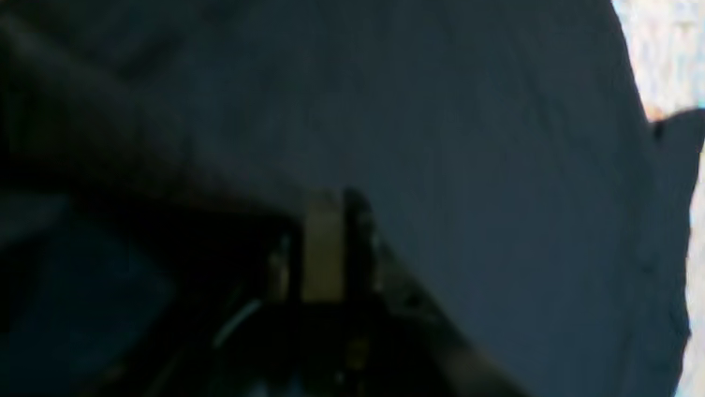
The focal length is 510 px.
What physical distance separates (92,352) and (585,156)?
1.130 ft

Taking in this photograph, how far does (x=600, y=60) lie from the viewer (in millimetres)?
377

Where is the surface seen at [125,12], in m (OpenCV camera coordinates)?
(-0.057, -0.046, 0.129)

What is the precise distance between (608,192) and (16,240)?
0.40 metres

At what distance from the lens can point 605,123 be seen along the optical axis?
393 millimetres

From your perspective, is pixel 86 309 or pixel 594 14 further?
pixel 594 14

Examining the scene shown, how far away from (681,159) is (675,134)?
35 millimetres

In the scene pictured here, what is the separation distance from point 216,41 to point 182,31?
0.035 ft

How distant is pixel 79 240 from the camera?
12.1cm

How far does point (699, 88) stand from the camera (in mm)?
592

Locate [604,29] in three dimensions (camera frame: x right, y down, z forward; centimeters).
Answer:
(17.3, -11.5, 37.8)

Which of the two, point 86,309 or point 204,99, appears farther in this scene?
point 204,99

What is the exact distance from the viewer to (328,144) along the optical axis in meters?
0.18

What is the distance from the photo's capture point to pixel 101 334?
0.12 metres

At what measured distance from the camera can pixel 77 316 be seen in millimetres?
121

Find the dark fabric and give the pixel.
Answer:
(458,100)

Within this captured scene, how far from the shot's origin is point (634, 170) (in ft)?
1.47
